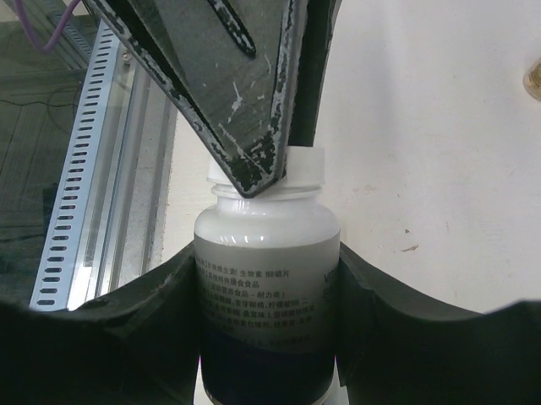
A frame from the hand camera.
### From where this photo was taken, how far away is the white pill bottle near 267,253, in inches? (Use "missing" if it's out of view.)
Close to 3.6 inches.

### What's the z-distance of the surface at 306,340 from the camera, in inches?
It's about 4.0 inches away.

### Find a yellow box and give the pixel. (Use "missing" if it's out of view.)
missing

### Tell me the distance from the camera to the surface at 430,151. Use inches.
It's roughly 12.7 inches from the lens.

